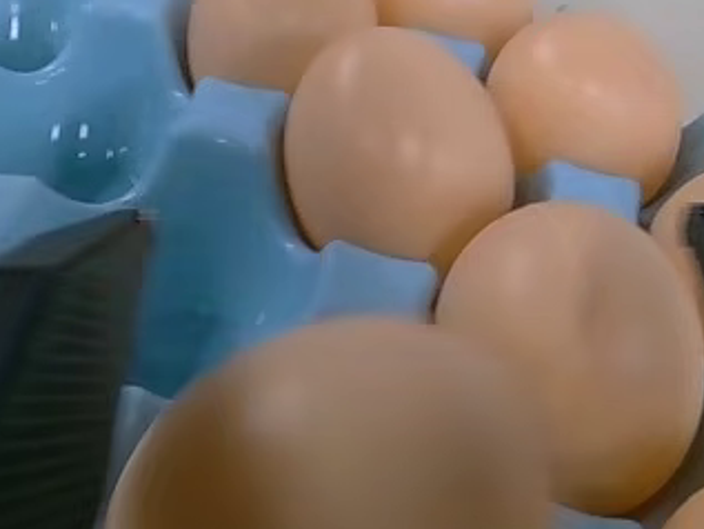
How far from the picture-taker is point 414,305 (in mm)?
133

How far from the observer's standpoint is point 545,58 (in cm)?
16.8

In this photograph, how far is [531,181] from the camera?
16.3cm

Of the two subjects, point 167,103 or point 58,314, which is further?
point 167,103

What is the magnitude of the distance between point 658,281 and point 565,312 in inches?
0.64

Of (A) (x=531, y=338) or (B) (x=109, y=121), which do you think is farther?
(B) (x=109, y=121)

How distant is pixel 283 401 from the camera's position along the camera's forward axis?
106mm

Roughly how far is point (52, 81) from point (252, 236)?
6.2 centimetres

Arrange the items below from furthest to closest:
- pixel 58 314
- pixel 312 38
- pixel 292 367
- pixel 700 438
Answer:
pixel 312 38
pixel 700 438
pixel 292 367
pixel 58 314

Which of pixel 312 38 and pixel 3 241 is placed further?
pixel 312 38

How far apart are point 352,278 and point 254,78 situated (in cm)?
5.5

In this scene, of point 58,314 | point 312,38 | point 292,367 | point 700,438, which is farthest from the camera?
point 312,38

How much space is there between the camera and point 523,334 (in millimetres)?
121

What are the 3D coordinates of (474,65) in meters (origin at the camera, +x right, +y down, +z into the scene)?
(0.026, -0.042, 0.182)

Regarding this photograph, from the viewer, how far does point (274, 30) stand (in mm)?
171

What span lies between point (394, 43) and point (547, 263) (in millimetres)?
52

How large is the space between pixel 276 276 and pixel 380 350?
0.150ft

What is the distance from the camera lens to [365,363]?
10.9 cm

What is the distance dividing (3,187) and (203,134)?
0.03 metres

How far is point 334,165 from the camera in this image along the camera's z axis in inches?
5.83

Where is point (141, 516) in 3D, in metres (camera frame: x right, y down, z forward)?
(-0.023, 0.028, 0.102)

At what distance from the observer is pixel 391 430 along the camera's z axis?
0.10m

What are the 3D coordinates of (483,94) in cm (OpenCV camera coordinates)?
(2.3, -3.0, 15.5)
